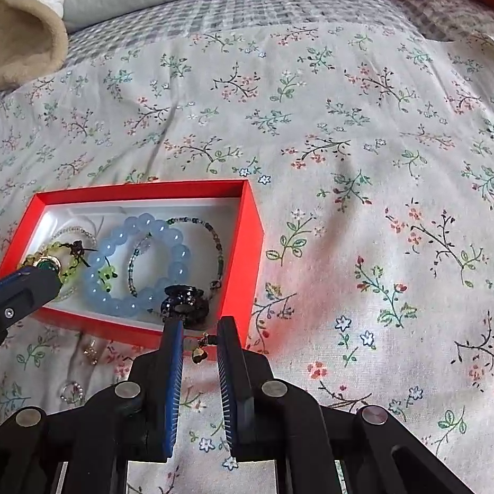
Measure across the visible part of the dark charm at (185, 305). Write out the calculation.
Physical span ≈ 2.3 cm
Endpoints: (163, 300), (208, 311)
Span in pixels = √((208 − 163)² + (311 − 300)²) = 46 px
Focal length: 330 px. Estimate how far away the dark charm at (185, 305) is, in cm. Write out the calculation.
Depth = focal length × physical span ÷ span in pixels = 330 × 2.3 ÷ 46 = 16.5 cm
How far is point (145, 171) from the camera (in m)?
0.29
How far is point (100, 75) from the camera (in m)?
0.39
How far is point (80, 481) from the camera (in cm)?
4.6
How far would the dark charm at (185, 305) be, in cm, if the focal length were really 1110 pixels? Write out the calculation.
Depth = focal length × physical span ÷ span in pixels = 1110 × 2.3 ÷ 46 = 55.5 cm
